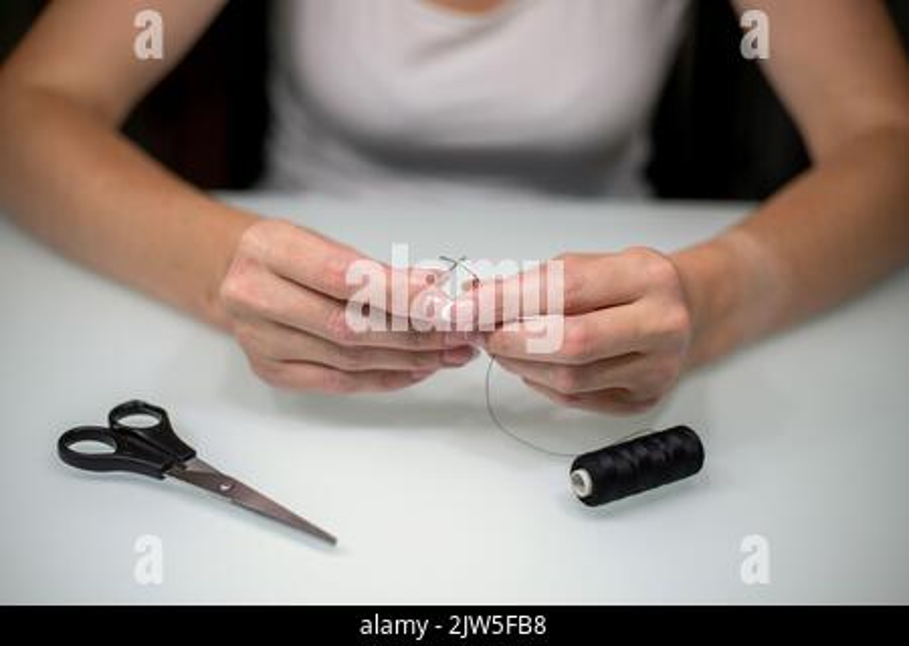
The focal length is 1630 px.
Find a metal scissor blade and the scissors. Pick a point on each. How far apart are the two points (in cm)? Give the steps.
Metal scissor blade: pixel (247, 499), depth ≈ 63.6 cm
Scissors: pixel (166, 461), depth ≈ 65.0 cm
Gap in the image plane ≈ 3.7 cm
Depth gap = 65.0 − 63.6 = 1.4 cm
Distance = √(gap in the image plane² + depth gap²) = √(3.7² + 1.4²) = 4.0 cm
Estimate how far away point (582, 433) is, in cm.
68.9
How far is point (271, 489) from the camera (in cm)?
65.3
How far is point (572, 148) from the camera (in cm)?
88.2
